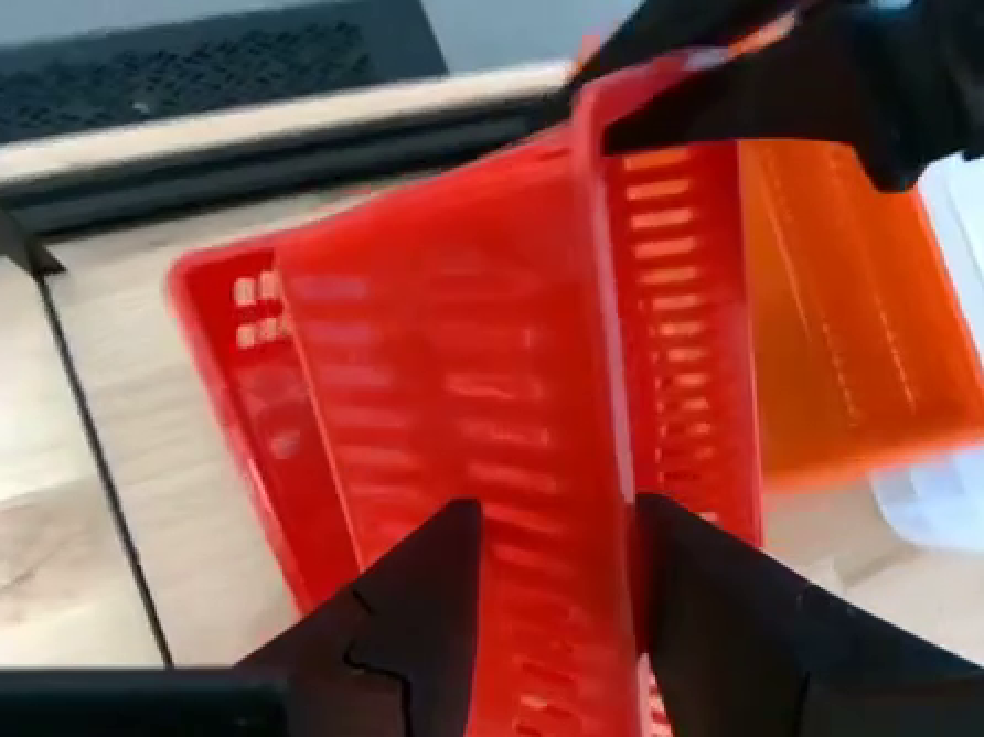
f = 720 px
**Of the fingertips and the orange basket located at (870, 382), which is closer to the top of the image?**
the orange basket located at (870, 382)

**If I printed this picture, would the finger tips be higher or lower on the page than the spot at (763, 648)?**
higher

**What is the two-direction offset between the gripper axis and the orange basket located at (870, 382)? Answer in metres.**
right: 0.133; down: 0.027

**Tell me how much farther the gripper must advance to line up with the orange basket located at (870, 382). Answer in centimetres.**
15.4

